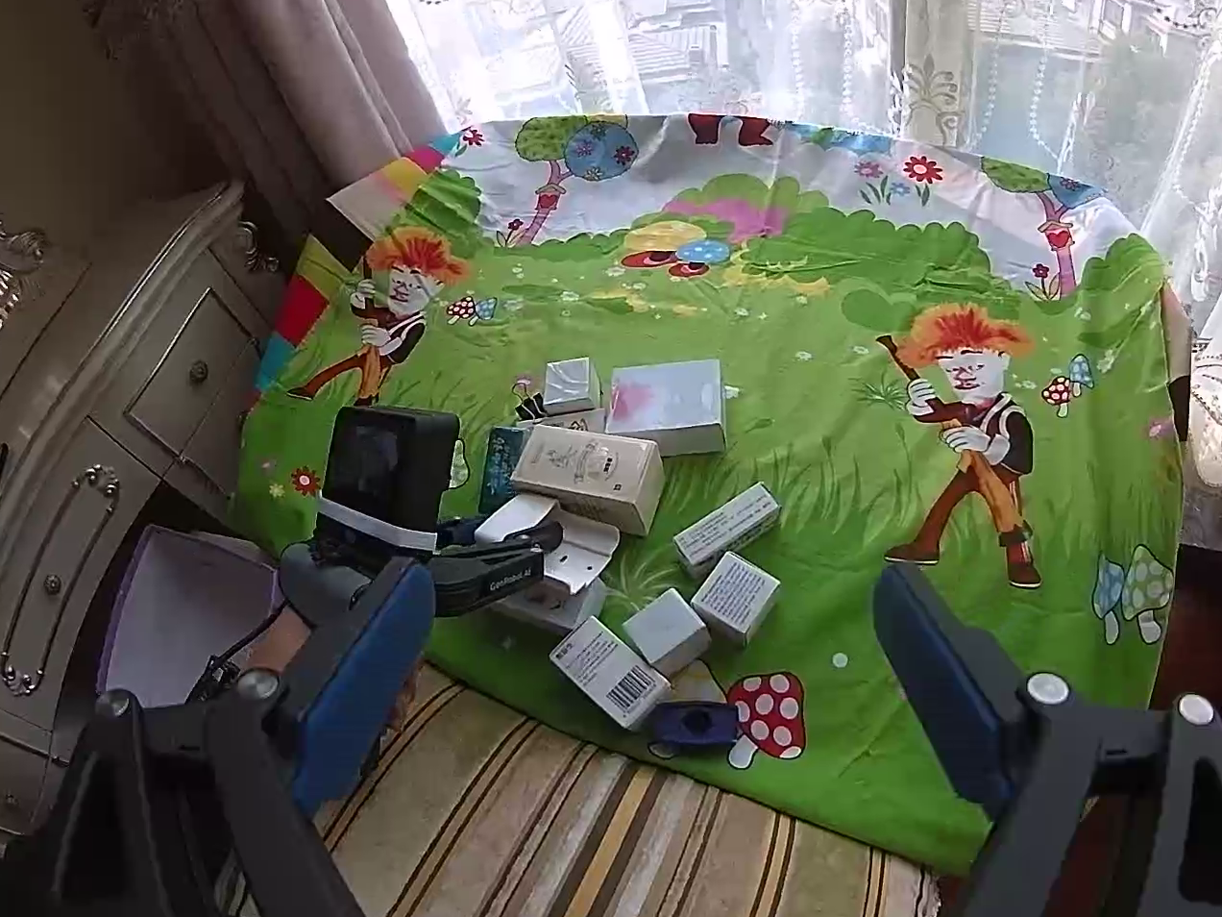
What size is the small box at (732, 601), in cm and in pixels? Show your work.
Physical size ≈ 4.9 cm
Edge pixels: (712, 632), (756, 566)
Size in pixels = √((756 - 712)² + (632 - 566)²) = 79 px
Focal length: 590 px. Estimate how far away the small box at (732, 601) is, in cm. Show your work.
Depth = focal length × physical size / size in pixels = 590 × 4.9 / 79 = 36.6 cm
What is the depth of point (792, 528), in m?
0.406
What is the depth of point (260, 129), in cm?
56.1
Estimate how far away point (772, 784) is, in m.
0.292
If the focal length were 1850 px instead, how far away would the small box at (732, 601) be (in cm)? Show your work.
Depth = focal length × physical size / size in pixels = 1850 × 4.9 / 79 = 114.7 cm
